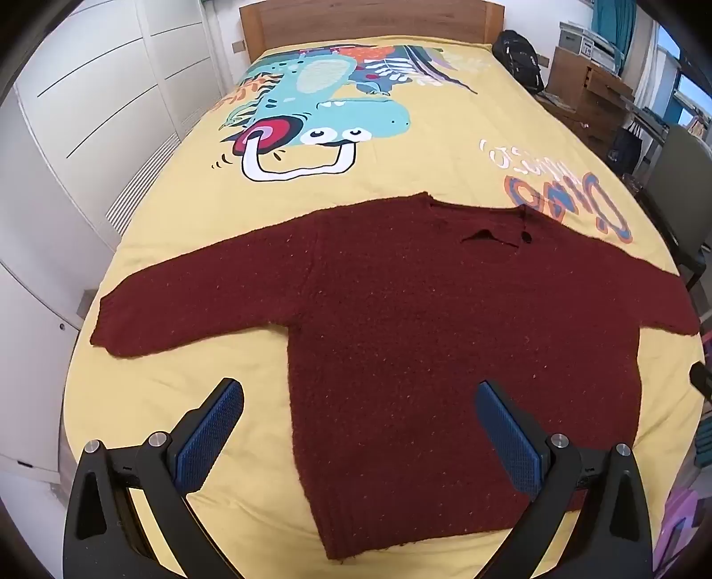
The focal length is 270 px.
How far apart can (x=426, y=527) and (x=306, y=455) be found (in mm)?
148

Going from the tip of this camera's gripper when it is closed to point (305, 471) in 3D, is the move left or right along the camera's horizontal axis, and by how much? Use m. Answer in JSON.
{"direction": "left", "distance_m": 0.054}

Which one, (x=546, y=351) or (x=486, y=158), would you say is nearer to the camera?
(x=546, y=351)

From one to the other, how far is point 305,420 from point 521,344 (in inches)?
10.19

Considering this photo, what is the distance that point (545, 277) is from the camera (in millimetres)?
319

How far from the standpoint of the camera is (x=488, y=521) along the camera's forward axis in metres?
0.196

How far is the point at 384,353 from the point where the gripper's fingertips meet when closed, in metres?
0.163

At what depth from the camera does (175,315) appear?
328 mm

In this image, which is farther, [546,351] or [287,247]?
[287,247]

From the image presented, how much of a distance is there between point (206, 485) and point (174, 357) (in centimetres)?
17.4

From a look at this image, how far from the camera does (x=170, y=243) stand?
413 millimetres

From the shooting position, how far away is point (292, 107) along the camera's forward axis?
0.655m

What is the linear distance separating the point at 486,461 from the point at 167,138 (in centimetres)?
155.4

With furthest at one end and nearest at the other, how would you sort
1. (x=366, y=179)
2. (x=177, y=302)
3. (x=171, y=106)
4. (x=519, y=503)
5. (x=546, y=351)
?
(x=171, y=106) → (x=366, y=179) → (x=177, y=302) → (x=546, y=351) → (x=519, y=503)

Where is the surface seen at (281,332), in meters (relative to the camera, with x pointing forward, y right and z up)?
(0.314, -0.090, -0.036)

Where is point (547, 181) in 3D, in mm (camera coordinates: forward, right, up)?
(441, 402, 257)

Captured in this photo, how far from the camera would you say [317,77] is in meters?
0.814

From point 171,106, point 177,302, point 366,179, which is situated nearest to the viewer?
point 177,302

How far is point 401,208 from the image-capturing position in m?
0.375

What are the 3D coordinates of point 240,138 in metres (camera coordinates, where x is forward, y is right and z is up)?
(0.584, -0.308, 0.431)

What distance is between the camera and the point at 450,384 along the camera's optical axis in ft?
0.884

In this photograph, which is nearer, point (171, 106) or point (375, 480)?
point (375, 480)

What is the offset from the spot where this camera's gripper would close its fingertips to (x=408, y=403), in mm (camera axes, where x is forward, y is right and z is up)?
(133, 51, -69)

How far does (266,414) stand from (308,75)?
120.1 cm

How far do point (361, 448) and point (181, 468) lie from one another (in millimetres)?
223

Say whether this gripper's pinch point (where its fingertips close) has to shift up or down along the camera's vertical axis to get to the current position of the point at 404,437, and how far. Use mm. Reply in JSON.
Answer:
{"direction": "down", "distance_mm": 100}

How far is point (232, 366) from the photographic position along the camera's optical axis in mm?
297
